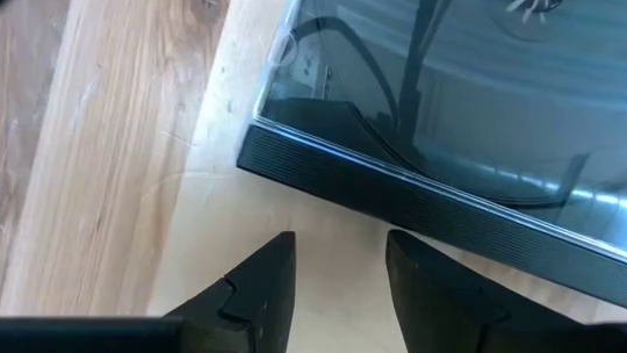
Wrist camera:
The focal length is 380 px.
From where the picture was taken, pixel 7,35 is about 10.8 cm away.
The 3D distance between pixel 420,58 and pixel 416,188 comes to 3.6 cm.
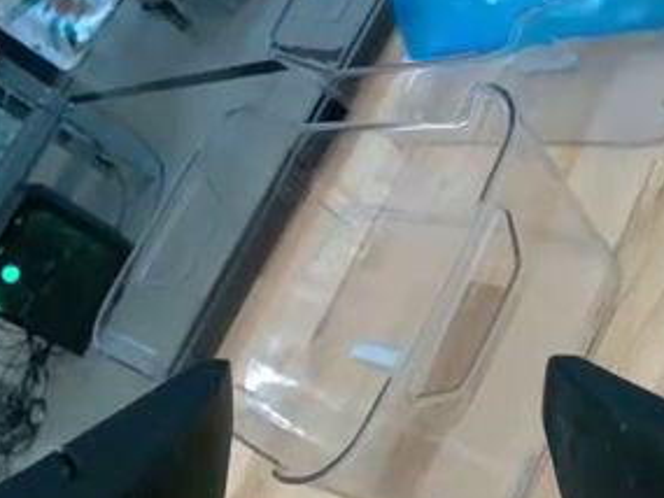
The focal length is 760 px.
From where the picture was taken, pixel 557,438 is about 10.0 cm away.
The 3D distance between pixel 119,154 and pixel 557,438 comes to 334.0 cm.
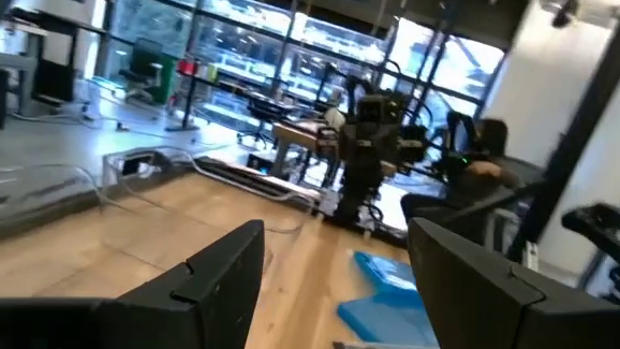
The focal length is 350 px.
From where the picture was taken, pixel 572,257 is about 325.8 cm away.
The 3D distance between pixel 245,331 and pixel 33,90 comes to 429.1 cm.
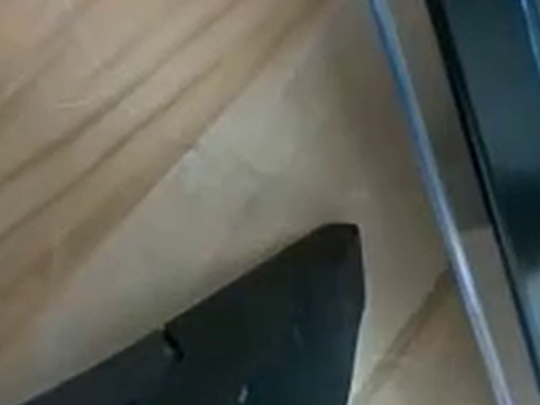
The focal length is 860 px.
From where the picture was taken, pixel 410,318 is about 11.8 cm away.
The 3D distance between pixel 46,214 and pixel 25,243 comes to 0.3 cm.
